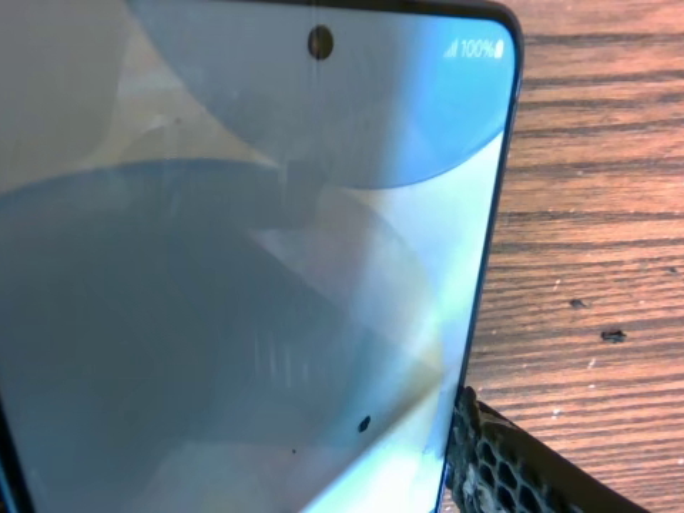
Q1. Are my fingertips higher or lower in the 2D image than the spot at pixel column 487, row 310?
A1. The fingertips are lower in the 2D image.

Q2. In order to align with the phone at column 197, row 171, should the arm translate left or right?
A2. Left, judging by the image.

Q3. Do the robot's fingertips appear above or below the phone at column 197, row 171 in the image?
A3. The robot's fingertips appear below the phone at column 197, row 171 in the image.

